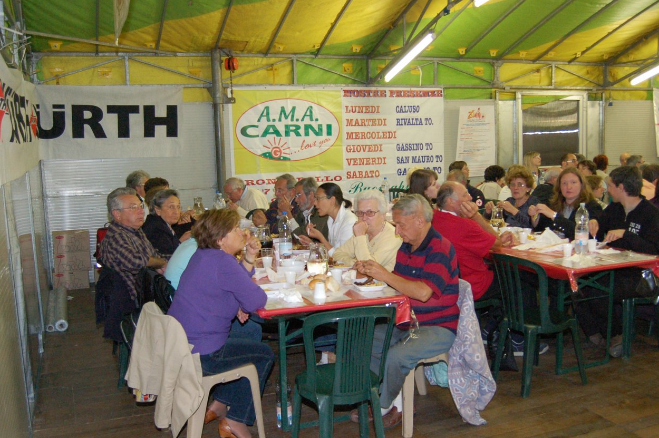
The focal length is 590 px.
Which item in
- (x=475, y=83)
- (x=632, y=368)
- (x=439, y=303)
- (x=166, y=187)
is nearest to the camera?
(x=439, y=303)

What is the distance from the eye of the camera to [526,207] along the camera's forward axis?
6263 mm

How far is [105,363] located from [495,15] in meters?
7.88

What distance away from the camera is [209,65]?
9406mm

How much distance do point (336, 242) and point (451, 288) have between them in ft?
6.23

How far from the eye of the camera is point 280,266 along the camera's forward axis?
4.36m

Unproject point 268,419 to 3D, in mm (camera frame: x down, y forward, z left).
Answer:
(1412, 4121, 428)

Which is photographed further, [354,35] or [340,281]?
[354,35]

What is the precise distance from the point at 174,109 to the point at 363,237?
5.45 metres

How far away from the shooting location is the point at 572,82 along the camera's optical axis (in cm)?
1198

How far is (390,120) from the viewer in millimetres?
10407

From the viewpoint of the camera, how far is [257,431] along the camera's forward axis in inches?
153

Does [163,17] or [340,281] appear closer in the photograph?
[340,281]

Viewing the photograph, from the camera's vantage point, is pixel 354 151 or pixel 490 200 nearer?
pixel 490 200

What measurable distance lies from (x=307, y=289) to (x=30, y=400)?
2153 mm

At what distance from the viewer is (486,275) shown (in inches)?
185

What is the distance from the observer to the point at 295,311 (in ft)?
11.5

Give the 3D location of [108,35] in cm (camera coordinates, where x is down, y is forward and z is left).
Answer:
(-257, 830, 309)

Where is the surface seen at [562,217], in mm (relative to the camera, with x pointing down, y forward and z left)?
(-15, 5689, -2274)

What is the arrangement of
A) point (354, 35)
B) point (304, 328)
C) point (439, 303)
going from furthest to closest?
point (354, 35), point (439, 303), point (304, 328)

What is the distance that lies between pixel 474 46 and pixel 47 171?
739cm

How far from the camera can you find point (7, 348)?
3289 millimetres

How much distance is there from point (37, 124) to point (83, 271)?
2.16 metres
